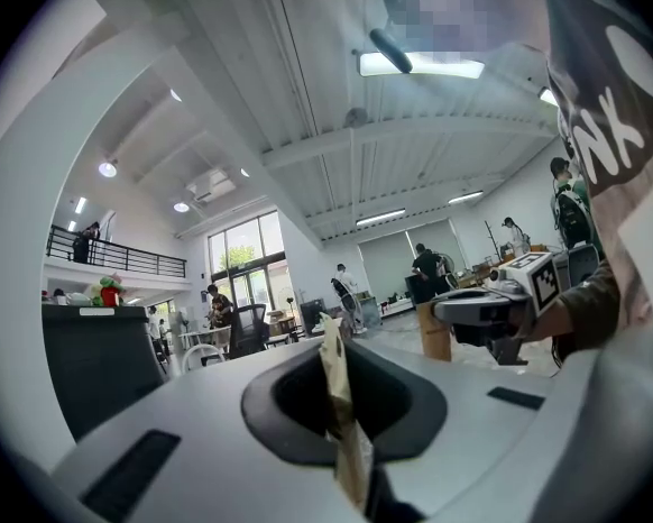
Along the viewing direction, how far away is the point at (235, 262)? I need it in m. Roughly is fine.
5.97m

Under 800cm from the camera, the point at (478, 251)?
Yes

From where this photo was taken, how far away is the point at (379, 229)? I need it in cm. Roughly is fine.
524cm

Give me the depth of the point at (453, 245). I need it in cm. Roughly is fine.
491cm

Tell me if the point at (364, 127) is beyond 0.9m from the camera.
Yes

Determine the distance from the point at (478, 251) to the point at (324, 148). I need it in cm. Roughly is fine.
616cm

